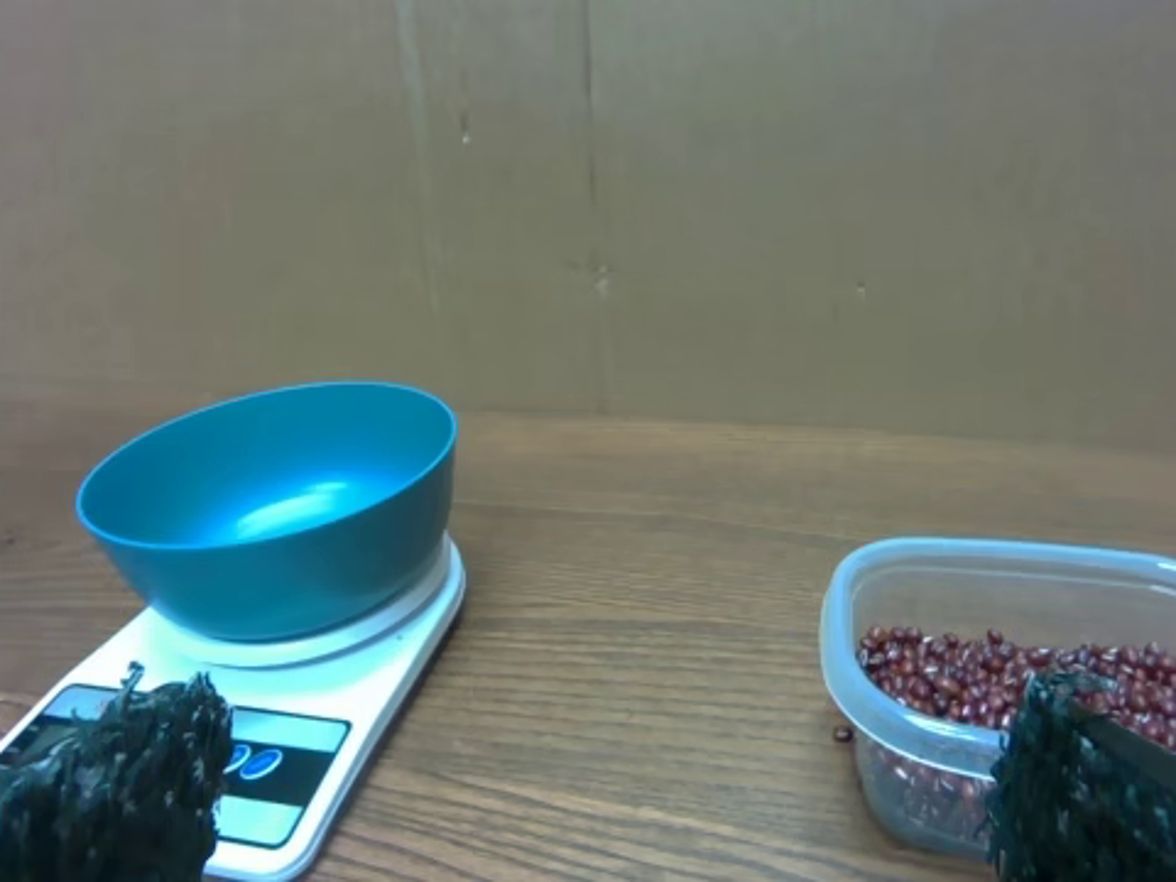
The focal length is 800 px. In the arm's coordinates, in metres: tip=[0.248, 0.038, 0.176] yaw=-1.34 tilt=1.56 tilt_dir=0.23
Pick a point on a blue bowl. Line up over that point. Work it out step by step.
Blue bowl: pixel (268, 510)
Going straight down, the gripper lands: below the picture
Error right in the picture ≈ -0.203 m
Error up in the picture ≈ 0.307 m
Picture right, in the arm's axes = (cos(yaw), sin(yaw)) = (cos(-1.34), sin(-1.34)) = (0.229, -0.973)
Picture up, in the arm's axes = (-sin(yaw), cos(yaw)) = (0.973, 0.229)
Move = error right × picture right + error up × picture up = -0.203 × (0.229, -0.973) + 0.307 × (0.973, 0.229) = (0.252, 0.268) m
Target = tip + move = (0.248, 0.038) + (0.252, 0.268) = (0.500, 0.306) m
Length of the move = √(0.252² + 0.268²) = 0.368 m
Lined up before moving (within 0.02 m)? 0.368 ≥ 0.02, so no
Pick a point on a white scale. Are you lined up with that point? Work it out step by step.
White scale: pixel (317, 689)
Going straight down, the gripper lands: below the picture
Error right in the picture ≈ -0.137 m
Error up in the picture ≈ 0.189 m
Picture right, in the arm's axes = (cos(yaw), sin(yaw)) = (cos(-1.34), sin(-1.34)) = (0.229, -0.973)
Picture up, in the arm's axes = (-sin(yaw), cos(yaw)) = (0.973, 0.229)
Move = error right × picture right + error up × picture up = -0.137 × (0.229, -0.973) + 0.189 × (0.973, 0.229) = (0.153, 0.177) m
Target = tip + move = (0.248, 0.038) + (0.153, 0.177) = (0.401, 0.215) m
Length of the move = √(0.153² + 0.177²) = 0.234 m
Lined up (within 0.02 m)? 0.234 ≥ 0.02, so no
